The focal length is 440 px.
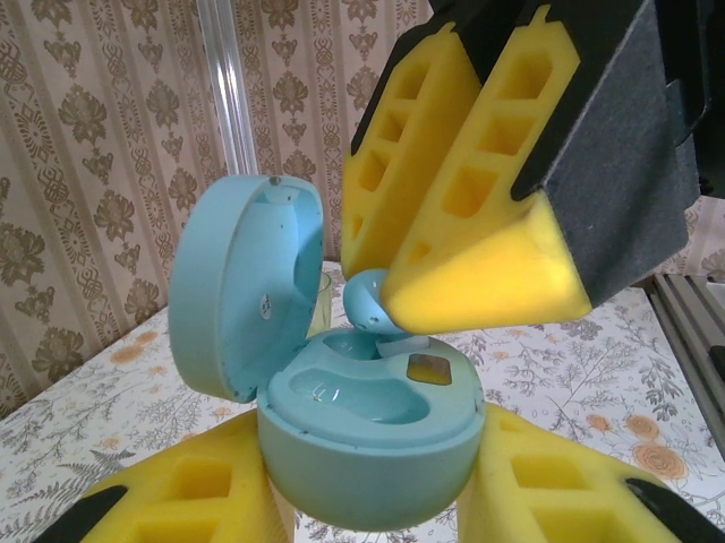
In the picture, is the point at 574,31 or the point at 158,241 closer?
the point at 574,31

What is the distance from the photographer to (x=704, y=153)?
99mm

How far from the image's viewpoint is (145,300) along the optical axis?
67.9 cm

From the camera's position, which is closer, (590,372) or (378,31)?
(590,372)

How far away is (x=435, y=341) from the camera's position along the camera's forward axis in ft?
0.326

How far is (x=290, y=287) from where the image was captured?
9.9cm

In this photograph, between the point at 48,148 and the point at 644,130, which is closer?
the point at 644,130

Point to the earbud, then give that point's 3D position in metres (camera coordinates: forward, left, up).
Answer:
[368, 308], at (0.094, 0.000, -0.008)

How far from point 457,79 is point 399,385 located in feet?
0.231

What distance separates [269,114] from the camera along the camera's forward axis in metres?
0.804

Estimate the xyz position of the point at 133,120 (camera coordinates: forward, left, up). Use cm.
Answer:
(63.0, 33.6, 21.9)

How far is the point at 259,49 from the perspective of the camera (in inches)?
29.84

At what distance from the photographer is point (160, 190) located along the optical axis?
69.1 cm

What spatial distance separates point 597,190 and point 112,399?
0.561 metres

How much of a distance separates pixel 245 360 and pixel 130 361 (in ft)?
1.888

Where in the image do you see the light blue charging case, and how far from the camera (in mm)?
(374, 441), 60 mm

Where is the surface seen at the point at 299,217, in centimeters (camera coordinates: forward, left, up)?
(9.9, 1.5, 1.2)

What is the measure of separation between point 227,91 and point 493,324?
2.686ft

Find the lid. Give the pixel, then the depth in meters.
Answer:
[244, 294], 0.075 meters

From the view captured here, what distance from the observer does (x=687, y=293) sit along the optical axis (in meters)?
0.632
